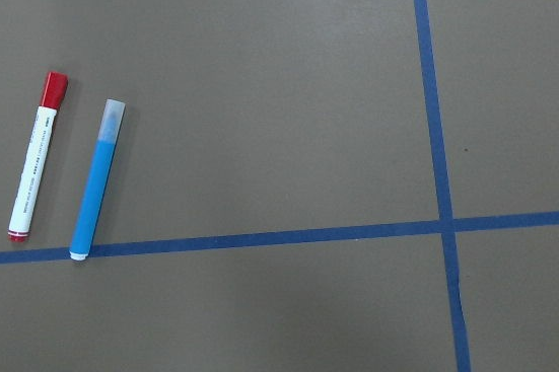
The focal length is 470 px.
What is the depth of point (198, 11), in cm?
39.8
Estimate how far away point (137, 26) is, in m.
0.40
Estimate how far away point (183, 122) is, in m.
0.39
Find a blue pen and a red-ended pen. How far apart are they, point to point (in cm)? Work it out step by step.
Blue pen: at (114, 113), depth ≈ 38.7 cm
Red-ended pen: at (55, 87), depth ≈ 39.4 cm
Difference across the image ≈ 5.6 cm
Depth difference = 39.4 - 38.7 = 0.7 cm
Straight-line distance = √(difference across the image² + depth difference²) = √(5.6² + 0.7²) = 5.6 cm
